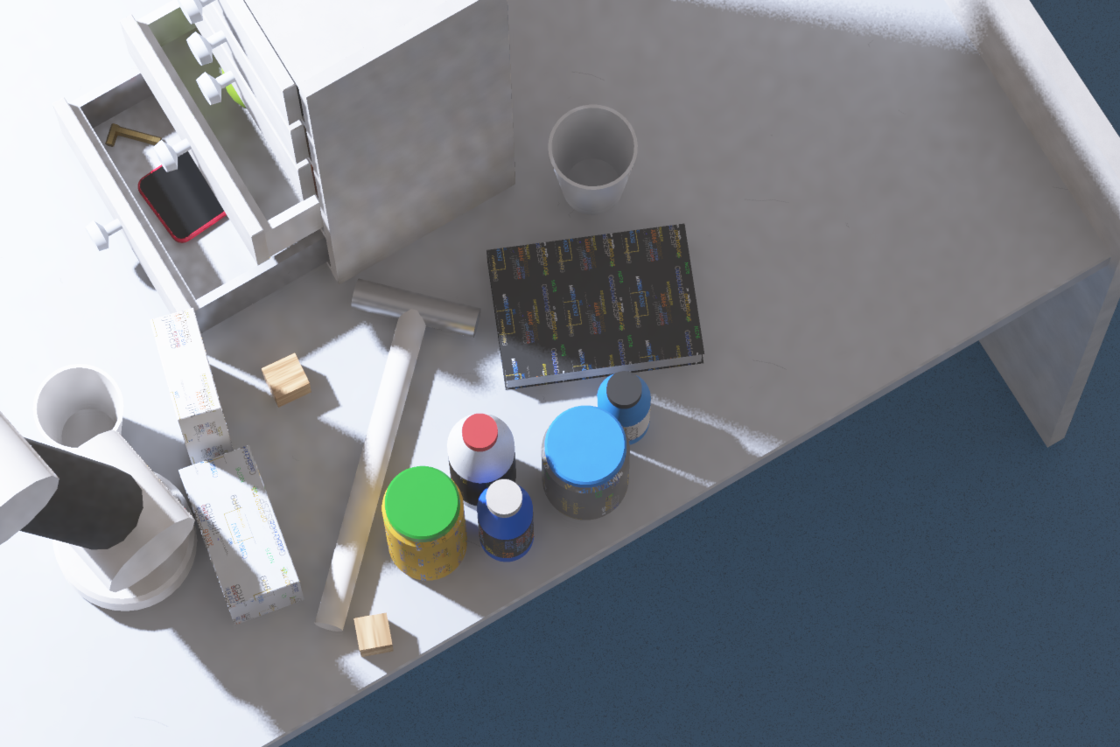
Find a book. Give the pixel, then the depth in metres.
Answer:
(595, 306), 4.072 metres

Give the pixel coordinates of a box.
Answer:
[192, 385]

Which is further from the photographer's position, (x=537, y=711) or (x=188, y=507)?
(x=537, y=711)

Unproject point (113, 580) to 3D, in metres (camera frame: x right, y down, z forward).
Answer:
(-0.371, 0.172, 3.901)

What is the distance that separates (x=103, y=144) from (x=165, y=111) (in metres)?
0.13

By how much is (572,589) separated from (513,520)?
76.7 cm

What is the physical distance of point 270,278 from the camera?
4056mm

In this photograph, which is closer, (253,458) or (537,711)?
(253,458)

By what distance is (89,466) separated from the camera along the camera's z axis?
377.1 cm

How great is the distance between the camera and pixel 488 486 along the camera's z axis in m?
3.96

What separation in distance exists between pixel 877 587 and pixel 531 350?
0.76 m

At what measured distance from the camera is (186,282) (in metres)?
4.10

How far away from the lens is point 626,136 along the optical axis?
13.295ft

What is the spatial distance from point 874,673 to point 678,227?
74.9 centimetres

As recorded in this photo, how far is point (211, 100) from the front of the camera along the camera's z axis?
388.1 centimetres

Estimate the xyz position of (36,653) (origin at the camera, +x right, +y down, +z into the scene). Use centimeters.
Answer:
(-44.9, 24.0, 402.4)

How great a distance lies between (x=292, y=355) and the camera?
4062mm

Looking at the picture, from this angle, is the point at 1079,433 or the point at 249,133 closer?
the point at 249,133

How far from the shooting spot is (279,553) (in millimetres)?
3973
